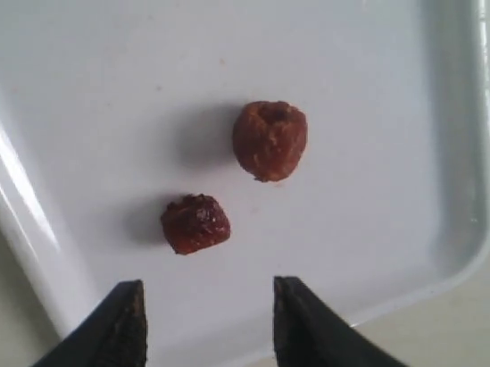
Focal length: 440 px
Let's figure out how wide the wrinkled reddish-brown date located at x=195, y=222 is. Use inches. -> 0.9 in, roughly.
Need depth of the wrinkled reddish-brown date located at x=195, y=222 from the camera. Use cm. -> It's roughly 16.2 cm from the lens.
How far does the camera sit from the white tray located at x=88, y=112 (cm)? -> 15.7 cm or so.
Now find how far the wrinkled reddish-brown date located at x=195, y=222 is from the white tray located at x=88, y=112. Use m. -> Around 0.055 m, point to point.
